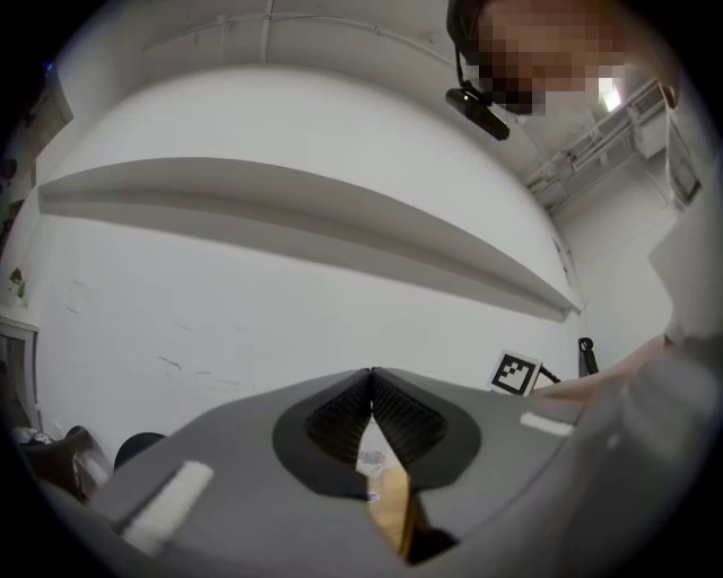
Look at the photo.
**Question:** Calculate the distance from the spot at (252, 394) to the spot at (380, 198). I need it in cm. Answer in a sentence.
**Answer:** My estimate is 56.6 cm.

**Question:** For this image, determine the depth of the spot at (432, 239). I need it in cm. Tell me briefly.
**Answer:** Around 54.8 cm.

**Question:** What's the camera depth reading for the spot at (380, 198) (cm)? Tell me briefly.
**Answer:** Roughly 40.8 cm from the viewpoint.

